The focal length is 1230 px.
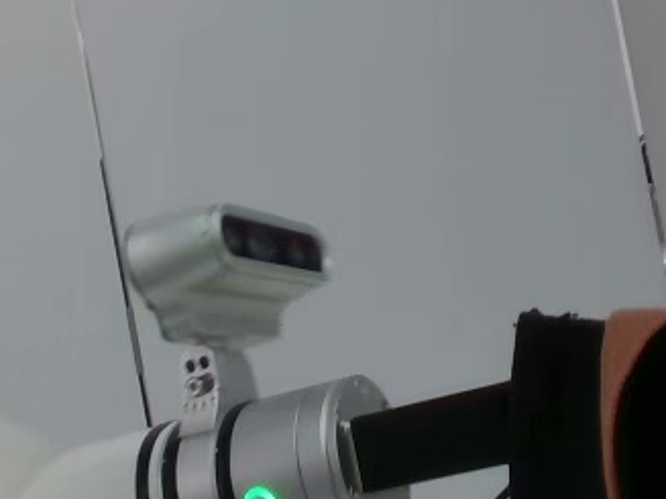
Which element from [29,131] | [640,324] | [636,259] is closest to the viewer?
[640,324]

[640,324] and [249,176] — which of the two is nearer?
[640,324]

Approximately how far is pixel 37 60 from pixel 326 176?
21.2cm

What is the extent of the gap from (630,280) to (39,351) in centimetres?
42.7

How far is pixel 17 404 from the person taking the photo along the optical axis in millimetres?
805

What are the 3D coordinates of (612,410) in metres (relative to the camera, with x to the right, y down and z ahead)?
(0.065, 0.037, 0.290)

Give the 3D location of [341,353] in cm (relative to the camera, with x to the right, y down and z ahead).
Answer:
(0.6, 7.2, 86.1)

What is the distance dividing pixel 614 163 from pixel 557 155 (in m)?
0.045

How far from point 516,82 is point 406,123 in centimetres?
9.1

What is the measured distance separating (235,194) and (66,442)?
0.650ft

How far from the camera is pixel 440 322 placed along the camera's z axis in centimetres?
88.0

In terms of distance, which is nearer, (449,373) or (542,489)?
(542,489)

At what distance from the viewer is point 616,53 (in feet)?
3.024

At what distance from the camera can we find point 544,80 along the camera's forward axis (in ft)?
2.979

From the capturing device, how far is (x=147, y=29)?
836 mm

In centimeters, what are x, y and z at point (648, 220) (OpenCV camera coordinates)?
(23.5, -2.2, 92.3)

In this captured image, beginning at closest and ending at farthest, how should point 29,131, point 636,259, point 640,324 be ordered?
point 640,324 < point 29,131 < point 636,259

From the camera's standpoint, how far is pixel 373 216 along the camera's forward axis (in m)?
0.871

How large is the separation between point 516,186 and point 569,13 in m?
0.138

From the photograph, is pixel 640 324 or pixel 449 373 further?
pixel 449 373

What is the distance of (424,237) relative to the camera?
880mm

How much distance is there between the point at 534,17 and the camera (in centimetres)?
90.8

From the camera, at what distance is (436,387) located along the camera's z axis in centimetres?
87.8
